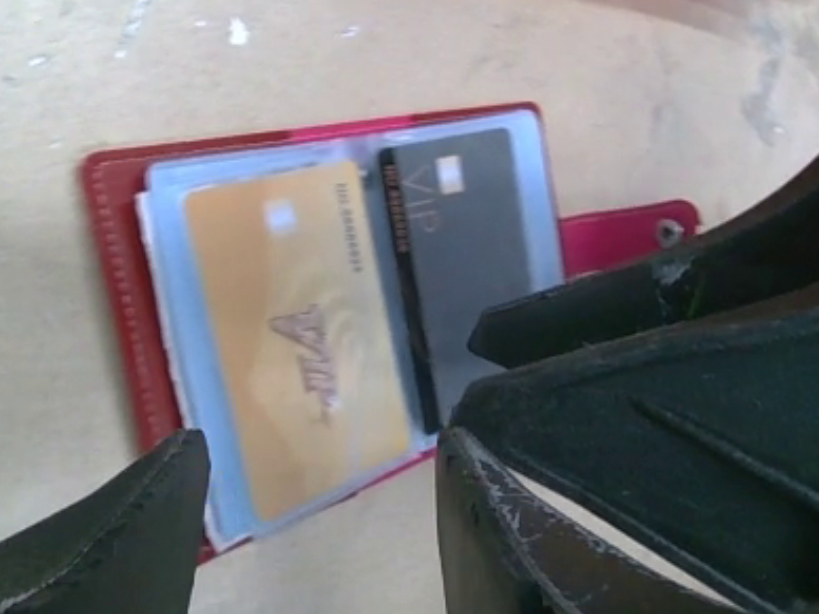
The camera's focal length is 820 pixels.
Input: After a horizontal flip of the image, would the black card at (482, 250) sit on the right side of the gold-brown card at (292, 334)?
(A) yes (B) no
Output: B
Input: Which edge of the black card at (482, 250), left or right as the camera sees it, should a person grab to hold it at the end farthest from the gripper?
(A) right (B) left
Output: A
